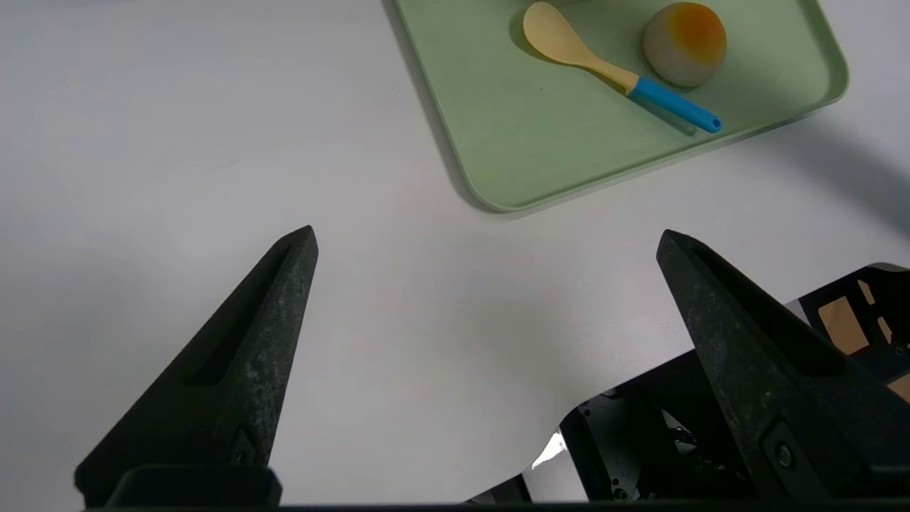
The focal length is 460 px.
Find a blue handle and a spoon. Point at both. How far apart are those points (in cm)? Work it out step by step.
Blue handle: at (662, 97), depth ≈ 35.4 cm
Spoon: at (554, 40), depth ≈ 35.5 cm
Gap across the image ≈ 9.4 cm
Depth gap = 35.5 - 35.4 = 0.1 cm
Distance = sqrt(gap across the image^2 + depth gap^2) = sqrt(9.4^2 + 0.1^2) = 9.4 cm
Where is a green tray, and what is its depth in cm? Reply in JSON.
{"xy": [551, 136], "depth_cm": 34.9}
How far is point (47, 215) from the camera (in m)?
0.278
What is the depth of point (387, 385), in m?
0.299
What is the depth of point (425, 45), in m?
0.342
